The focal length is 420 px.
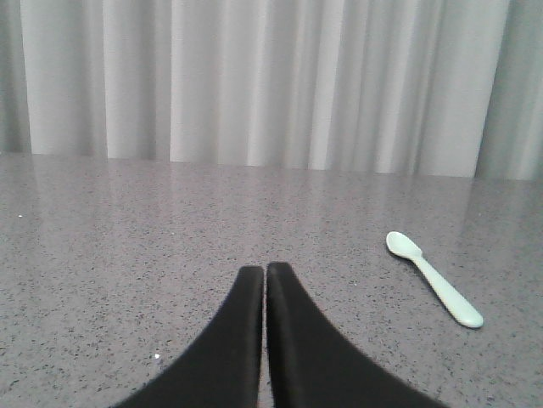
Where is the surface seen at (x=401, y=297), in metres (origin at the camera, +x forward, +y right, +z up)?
(0.379, 0.124, -0.099)

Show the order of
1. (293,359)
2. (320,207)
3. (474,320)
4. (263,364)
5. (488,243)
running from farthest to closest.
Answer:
(320,207)
(488,243)
(474,320)
(263,364)
(293,359)

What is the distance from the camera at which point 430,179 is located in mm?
761

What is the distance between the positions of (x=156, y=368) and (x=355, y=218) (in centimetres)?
34.8

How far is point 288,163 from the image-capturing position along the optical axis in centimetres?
82.0

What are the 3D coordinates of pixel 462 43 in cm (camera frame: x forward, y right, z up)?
(74.7, 35.1, 25.0)

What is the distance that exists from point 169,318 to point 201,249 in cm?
12.0

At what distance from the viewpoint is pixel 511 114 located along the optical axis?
0.79 m

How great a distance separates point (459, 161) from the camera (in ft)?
2.62

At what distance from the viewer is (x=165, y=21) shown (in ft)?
2.42

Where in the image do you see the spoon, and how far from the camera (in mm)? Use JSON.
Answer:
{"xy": [433, 277], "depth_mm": 397}

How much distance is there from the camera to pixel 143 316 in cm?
33.2

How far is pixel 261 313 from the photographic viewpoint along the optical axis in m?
0.09

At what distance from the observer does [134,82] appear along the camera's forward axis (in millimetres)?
769

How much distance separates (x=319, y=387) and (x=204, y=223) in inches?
18.00

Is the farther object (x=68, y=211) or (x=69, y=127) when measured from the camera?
(x=69, y=127)

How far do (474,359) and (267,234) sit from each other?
0.25 meters

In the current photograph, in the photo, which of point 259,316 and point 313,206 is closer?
point 259,316
